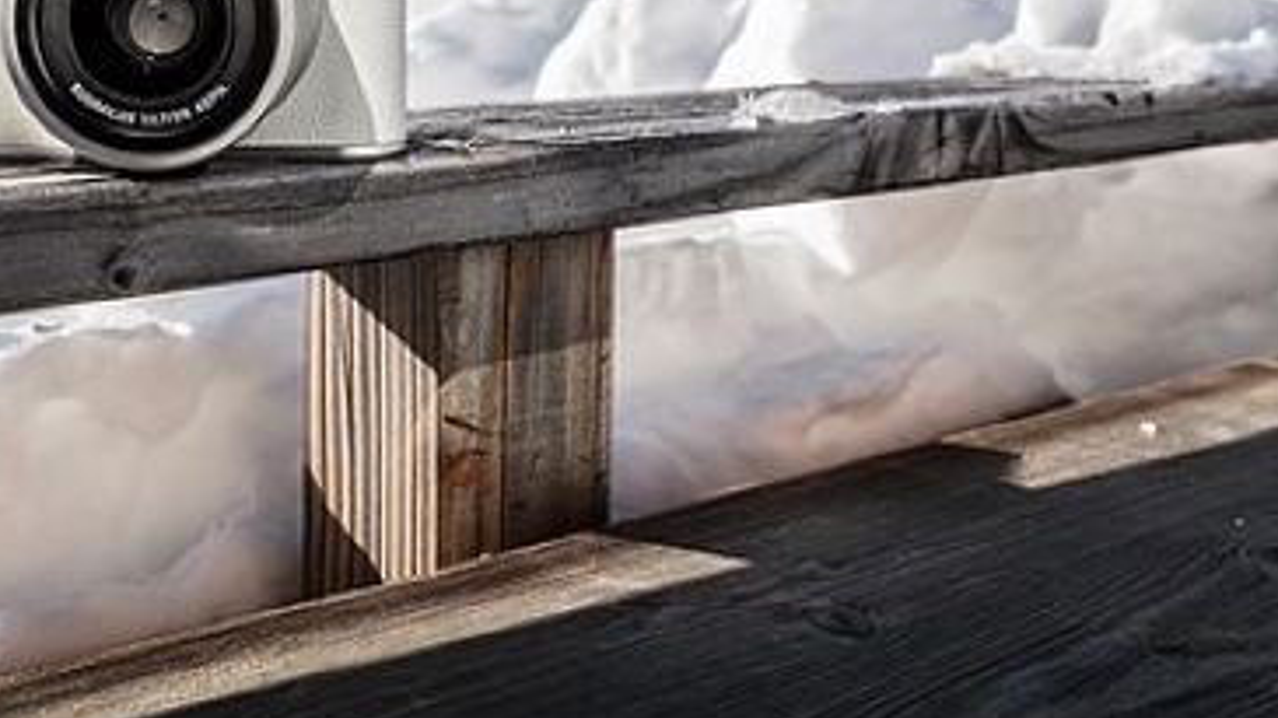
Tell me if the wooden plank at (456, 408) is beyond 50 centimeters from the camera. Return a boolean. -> true
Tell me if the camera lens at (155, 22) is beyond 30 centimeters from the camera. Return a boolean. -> true
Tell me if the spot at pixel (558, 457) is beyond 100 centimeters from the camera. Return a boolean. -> false
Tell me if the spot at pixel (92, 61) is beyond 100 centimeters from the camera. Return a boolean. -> false
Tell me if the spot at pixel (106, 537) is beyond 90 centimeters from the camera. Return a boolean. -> false
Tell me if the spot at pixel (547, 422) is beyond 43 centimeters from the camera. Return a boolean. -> true
